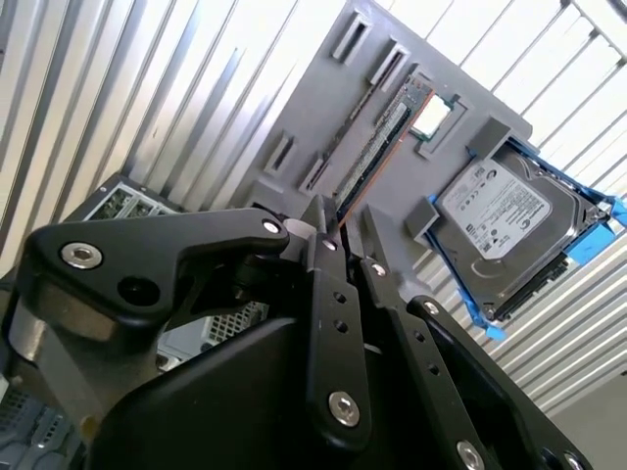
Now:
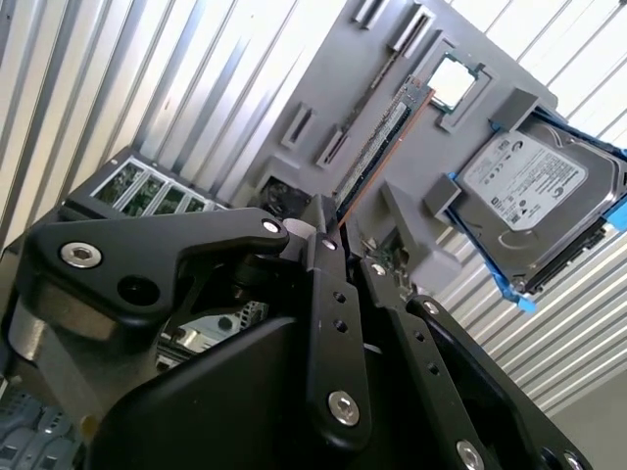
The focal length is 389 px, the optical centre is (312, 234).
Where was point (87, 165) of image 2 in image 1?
[78, 190]
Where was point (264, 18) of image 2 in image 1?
[246, 52]
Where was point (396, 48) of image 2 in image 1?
[373, 82]
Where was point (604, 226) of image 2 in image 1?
[567, 259]
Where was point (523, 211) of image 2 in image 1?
[494, 241]
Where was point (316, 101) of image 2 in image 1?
[299, 129]
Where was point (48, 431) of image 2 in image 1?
[41, 446]
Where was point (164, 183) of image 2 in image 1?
[152, 208]
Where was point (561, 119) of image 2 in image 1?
[533, 149]
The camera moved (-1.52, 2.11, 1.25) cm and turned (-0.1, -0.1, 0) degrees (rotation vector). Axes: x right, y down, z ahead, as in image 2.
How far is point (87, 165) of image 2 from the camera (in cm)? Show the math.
Match in image 1: (78, 190)
Lens distortion: small
Corrected for the turn = (78, 190) rotated by (0.1, 0.1, 0) degrees = (79, 189)
Parallax in y = 189 - 165 = 24 px
Pixels from centre = 189 - 234 = -45 px
Depth = (focal length * move down - pixels from centre * move ahead) / parallax = (389 * 2.11 - (-45) * 1.25) / 24 = (820.79 - (-56.25)) / 24 = 877.04 / 24 = 36.5 cm
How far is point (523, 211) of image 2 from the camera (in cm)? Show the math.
Match in image 1: (494, 241)
Lens distortion: small
Corrected for the turn = (494, 241) rotated by (0.1, 0.1, 0) degrees = (495, 240)
Parallax in y = 240 - 211 = 29 px
Pixels from centre = 240 - 234 = 6 px
Depth = (focal length * move down - pixels from centre * move ahead) / parallax = (389 * 2.11 - 6 * 1.25) / 29 = (820.79 - 7.5) / 29 = 813.29 / 29 = 28.0 cm
